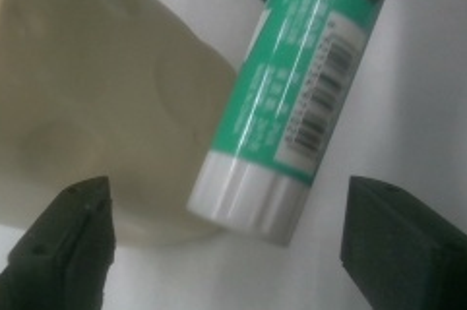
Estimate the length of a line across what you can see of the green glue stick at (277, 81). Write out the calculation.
Real size ≈ 2.3 cm
Edge pixels: (242, 67), (341, 106)
Apparent size = sqrt((341 - 242)^2 + (106 - 67)^2) = 106 px
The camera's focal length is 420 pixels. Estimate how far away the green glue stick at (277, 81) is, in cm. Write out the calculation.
Distance = focal length * real size / apparent size = 420 * 2.3 / 106 = 9.1 cm
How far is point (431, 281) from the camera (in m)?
0.07
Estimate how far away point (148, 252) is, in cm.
20.1
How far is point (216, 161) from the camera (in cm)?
9.4
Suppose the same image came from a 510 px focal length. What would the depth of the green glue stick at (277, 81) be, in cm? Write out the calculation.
Distance = focal length * real size / apparent size = 510 * 2.3 / 106 = 11.1 cm
